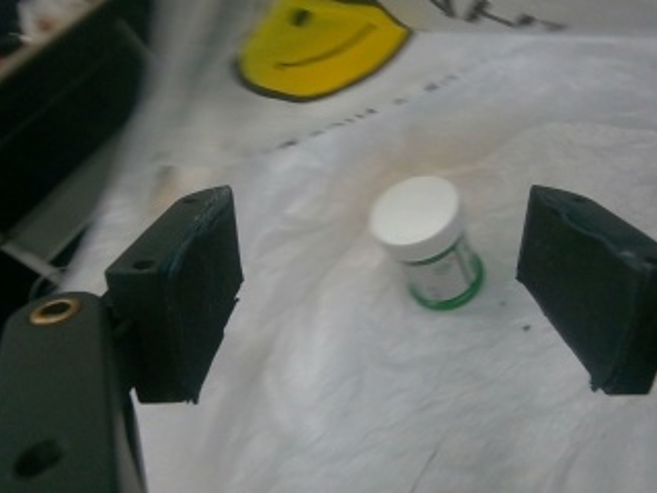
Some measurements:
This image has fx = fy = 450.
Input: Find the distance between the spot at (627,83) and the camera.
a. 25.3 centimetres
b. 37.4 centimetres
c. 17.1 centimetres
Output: a. 25.3 centimetres
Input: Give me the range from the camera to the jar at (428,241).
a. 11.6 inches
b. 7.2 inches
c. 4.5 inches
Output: b. 7.2 inches
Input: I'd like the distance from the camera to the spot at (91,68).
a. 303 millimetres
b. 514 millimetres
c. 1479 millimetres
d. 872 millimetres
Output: c. 1479 millimetres
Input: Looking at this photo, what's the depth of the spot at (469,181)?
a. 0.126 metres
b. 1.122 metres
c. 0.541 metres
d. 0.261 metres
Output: d. 0.261 metres
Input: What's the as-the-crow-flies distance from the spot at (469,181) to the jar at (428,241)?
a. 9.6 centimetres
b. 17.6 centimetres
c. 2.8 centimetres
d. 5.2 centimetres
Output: a. 9.6 centimetres
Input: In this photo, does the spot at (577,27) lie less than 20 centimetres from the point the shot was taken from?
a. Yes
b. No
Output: b. No
